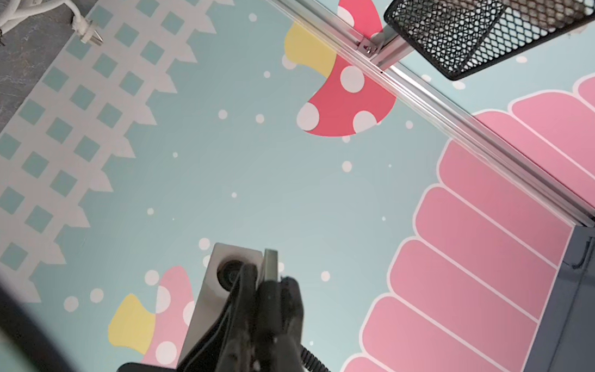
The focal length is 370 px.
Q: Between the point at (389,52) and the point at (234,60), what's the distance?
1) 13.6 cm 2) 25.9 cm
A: 2) 25.9 cm
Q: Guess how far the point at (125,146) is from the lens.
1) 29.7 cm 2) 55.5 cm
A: 2) 55.5 cm
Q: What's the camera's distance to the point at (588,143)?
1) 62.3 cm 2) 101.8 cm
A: 1) 62.3 cm
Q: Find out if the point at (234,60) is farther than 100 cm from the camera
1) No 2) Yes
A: 1) No
